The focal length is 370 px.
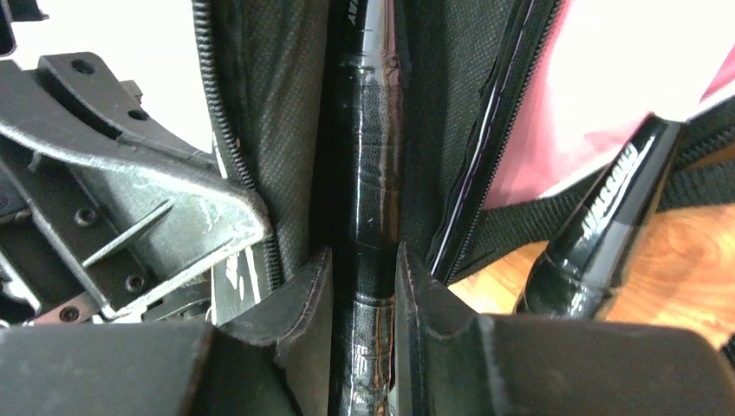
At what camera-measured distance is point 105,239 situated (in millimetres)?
139

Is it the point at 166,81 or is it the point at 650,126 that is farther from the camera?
the point at 166,81

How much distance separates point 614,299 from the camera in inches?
4.84

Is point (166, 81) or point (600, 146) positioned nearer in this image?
point (600, 146)

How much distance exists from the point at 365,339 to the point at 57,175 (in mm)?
130

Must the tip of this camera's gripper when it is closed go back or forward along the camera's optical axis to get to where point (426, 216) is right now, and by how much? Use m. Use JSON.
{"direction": "forward", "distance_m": 0.021}

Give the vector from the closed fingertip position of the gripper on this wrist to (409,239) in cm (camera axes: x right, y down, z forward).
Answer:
(2.7, -0.2, 2.4)

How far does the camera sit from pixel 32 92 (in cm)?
13.1

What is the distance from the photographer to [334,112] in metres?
0.121

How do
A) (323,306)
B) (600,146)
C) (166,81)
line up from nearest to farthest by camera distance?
(323,306) < (600,146) < (166,81)

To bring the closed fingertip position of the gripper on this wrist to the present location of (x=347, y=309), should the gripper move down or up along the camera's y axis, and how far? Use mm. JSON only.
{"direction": "down", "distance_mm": 21}

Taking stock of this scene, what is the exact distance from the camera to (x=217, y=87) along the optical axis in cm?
9.8

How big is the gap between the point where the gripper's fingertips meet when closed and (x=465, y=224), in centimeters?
5.3

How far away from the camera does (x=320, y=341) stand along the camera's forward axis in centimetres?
9.2

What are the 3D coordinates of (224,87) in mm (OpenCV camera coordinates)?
(-38, -32, 100)

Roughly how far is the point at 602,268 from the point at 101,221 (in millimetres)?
178

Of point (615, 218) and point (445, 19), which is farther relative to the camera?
point (445, 19)

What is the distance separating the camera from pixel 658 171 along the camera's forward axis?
104mm

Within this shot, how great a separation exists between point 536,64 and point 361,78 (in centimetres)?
6.2

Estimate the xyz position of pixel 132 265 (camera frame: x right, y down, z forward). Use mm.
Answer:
(-89, 23, 142)

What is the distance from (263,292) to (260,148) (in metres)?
0.046

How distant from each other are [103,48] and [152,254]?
0.496 meters

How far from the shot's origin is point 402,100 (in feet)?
0.393

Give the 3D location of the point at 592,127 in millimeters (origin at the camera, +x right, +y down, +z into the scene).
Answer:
(75, -26, 121)

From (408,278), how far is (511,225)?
0.072 metres

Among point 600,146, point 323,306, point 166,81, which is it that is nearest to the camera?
point 323,306

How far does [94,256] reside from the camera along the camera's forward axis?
0.430 feet
